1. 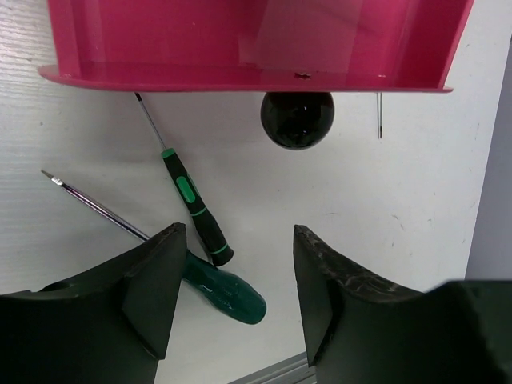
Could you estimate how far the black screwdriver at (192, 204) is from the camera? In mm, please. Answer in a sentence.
From where the picture was taken, the black screwdriver at (192, 204) is about 229mm away.
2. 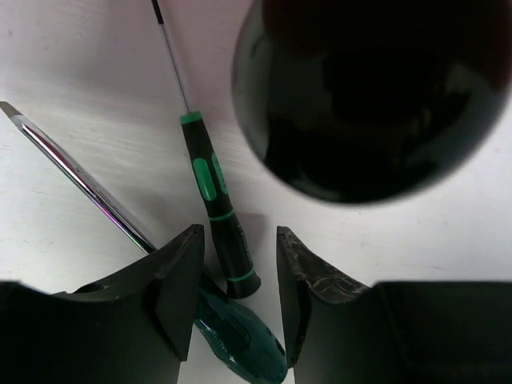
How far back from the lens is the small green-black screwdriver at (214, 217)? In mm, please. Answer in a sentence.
From where the picture was taken, the small green-black screwdriver at (214, 217) is about 152mm away.
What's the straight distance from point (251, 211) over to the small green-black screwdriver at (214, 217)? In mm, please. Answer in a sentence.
The segment joining point (251, 211) and the small green-black screwdriver at (214, 217) has a length of 24mm.
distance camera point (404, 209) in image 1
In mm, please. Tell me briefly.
The depth at point (404, 209) in image 1 is 398mm.
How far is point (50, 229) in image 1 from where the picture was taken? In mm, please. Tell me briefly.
The depth at point (50, 229) in image 1 is 192mm.
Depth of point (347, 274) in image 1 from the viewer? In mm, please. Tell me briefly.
Point (347, 274) in image 1 appears at a camera distance of 86mm.
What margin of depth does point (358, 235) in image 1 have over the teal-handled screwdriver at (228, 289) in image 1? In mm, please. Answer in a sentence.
With the teal-handled screwdriver at (228, 289) in image 1 set to zero depth, point (358, 235) in image 1 sits at 109mm.
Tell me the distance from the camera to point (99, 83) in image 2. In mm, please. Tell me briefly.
Point (99, 83) in image 2 is at a depth of 132mm.
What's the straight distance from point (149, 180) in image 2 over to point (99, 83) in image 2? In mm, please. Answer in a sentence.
Measured point to point, point (149, 180) in image 2 and point (99, 83) in image 2 are 47mm apart.
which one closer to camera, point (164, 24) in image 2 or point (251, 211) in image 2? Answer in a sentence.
Between point (251, 211) in image 2 and point (164, 24) in image 2, the nearer to the camera turns out to be point (164, 24) in image 2.
